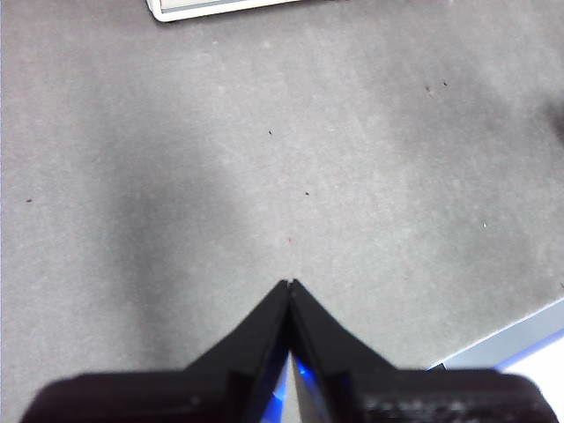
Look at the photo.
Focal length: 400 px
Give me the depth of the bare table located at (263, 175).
Roughly 14.9 inches.

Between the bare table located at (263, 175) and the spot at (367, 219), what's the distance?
Roughly 4.3 inches.

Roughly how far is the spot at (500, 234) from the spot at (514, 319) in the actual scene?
Roughly 3.3 inches.

